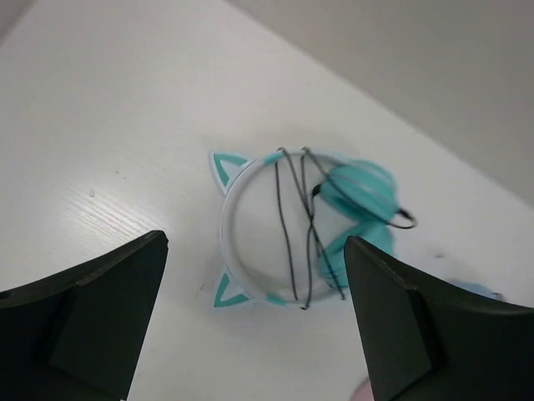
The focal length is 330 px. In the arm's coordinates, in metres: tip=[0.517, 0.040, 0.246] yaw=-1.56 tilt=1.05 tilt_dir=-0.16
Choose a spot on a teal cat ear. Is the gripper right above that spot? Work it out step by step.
Teal cat ear: at (229, 294)
Spot straight below the gripper: (205, 246)
Gap right in the picture ≈ 0.027 m
Gap up in the picture ≈ -0.052 m
Picture right, in the arm's axes = (cos(yaw), sin(yaw)) = (cos(-1.56), sin(-1.56)) = (0.011, -1.000)
Picture up, in the arm's axes = (-sin(yaw), cos(yaw)) = (1.000, 0.011)
Move = gap right × picture right + gap up × picture up = 0.027 × (0.011, -1.000) + (-0.052) × (1.000, 0.011) = (-0.052, -0.028) m
Target = tip + move = (0.517, 0.040) + (-0.052, -0.028) = (0.465, 0.012) m
Length of the move = √((-0.052)² + (-0.028)²) = 0.059 m
Lined up (within 0.02 m)? 0.059 ≥ 0.02, so no
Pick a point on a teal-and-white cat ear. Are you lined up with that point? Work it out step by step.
Teal-and-white cat ear: at (227, 164)
Spot straight below the gripper: (205, 246)
Gap right in the picture ≈ 0.021 m
Gap up in the picture ≈ 0.091 m
Picture right, in the arm's axes = (cos(yaw), sin(yaw)) = (cos(-1.56), sin(-1.56)) = (0.011, -1.000)
Picture up, in the arm's axes = (-sin(yaw), cos(yaw)) = (1.000, 0.011)
Move = gap right × picture right + gap up × picture up = 0.021 × (0.011, -1.000) + 0.091 × (1.000, 0.011) = (0.091, -0.020) m
Target = tip + move = (0.517, 0.040) + (0.091, -0.020) = (0.608, 0.020) m
Length of the move = √(0.091² + (-0.020)²) = 0.093 m
Lined up (within 0.02 m)? 0.093 ≥ 0.02, so no
